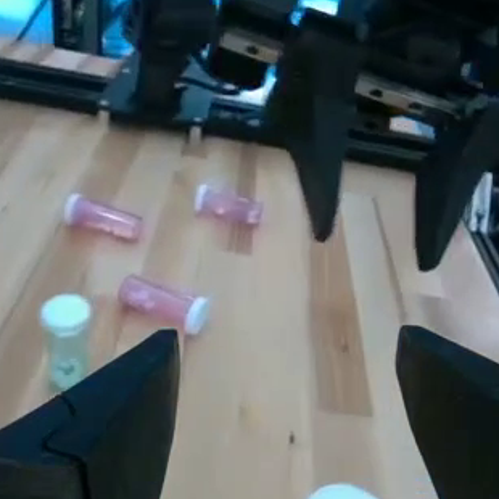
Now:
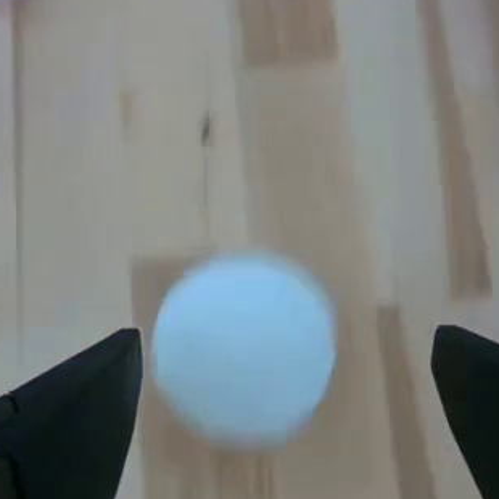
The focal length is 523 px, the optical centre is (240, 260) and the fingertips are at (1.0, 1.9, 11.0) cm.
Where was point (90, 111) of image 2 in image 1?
[220, 412]
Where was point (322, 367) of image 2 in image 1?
out of view
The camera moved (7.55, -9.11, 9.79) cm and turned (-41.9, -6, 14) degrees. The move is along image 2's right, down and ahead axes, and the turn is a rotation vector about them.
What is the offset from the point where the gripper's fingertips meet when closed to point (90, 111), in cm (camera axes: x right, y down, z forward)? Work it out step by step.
Same point in image 1: (220, 412)
Lens distortion: small
Without the rotation = (220, 412) rotated by (41.9, 6, -14) degrees = (266, 5)
Disparity in x = 266 - 90 = 176 px
Pixels from centre = 266 - 240 = 26 px
Depth = (focal length * move right - pixels from centre * move ahead) / disparity = (523 * 7.55 - 26 * 9.79) / 176 = (3948.65 - 254.54) / 176 = 3694.11 / 176 = 21.0 cm
Right of the camera = (x - centre x) * depth / focal length = (90 - 240) * 21.0 / 523 = -6.0 cm
Down from the camera = (y - centre y) * depth / focal length = (111 - 260) * 21.0 / 523 = -6.0 cm
Offset = (right, down, depth) - fingertips = (-6.0, -6.0, 21.0) - (1.0, 1.9, 11.0) = (-7.0, -7.9, 10.0) cm
If I closed now, would that point be between the fingertips? no
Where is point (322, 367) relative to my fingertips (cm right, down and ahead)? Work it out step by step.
Same point in image 1: out of view, so can't triangulate
Estimated depth: about 12.5 cm
Right of the camera = (x - centre x) * depth / focal length = (322 - 240) * 12.5 / 523 = 2.0 cm
Down from the camera = (y - centre y) * depth / focal length = (367 - 260) * 12.5 / 523 = 2.6 cm
Offset = (right, down, depth) - fingertips = (2.0, 2.6, 12.5) - (1.0, 1.9, 11.0) = (1.0, 0.7, 1.5) cm
If I closed now, would that point be between the fingertips? maybe
